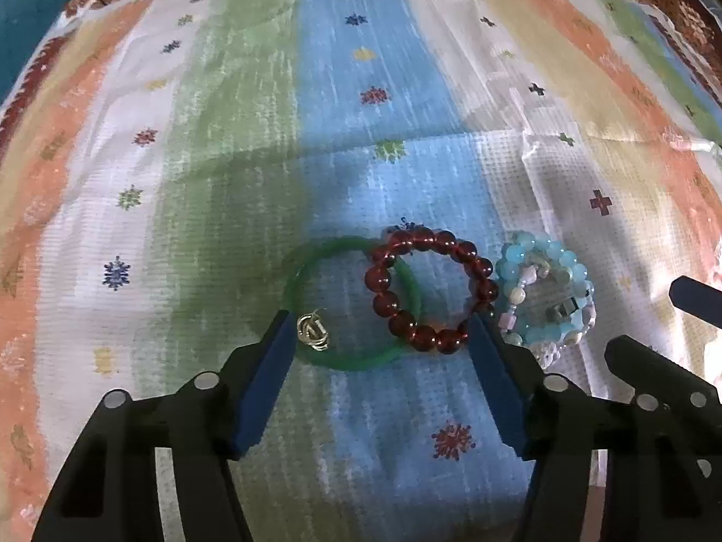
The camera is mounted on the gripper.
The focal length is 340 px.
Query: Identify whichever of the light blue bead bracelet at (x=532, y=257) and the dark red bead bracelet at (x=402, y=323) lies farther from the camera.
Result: The light blue bead bracelet.
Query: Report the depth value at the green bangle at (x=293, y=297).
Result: 172 mm.
